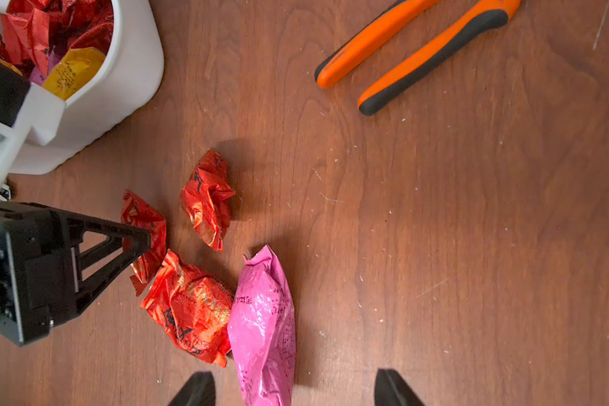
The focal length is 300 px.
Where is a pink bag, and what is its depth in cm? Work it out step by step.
Position in the image: (261, 328)
Edge pixels: (233, 357), (295, 353)
Apparent span = sqrt((295 - 233)^2 + (357 - 353)^2) = 62 px
Physical span ≈ 4.6 cm
Distance from the camera = focal length * physical span / apparent span = 300 * 4.6 / 62 = 22.3 cm
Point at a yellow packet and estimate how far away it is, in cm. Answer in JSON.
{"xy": [79, 67], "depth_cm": 25.0}
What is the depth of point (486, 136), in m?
0.198
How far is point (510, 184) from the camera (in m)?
0.193
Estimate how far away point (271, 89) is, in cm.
25.5
